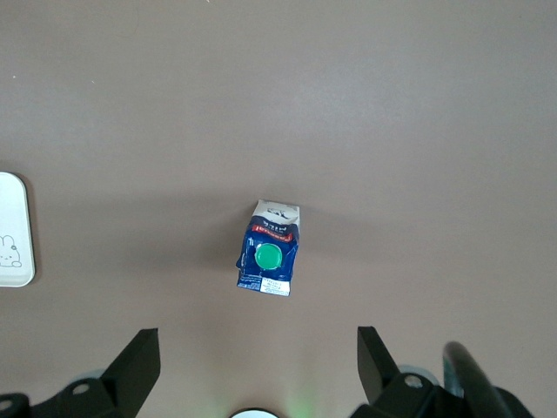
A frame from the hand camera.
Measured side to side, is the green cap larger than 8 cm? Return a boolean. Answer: false
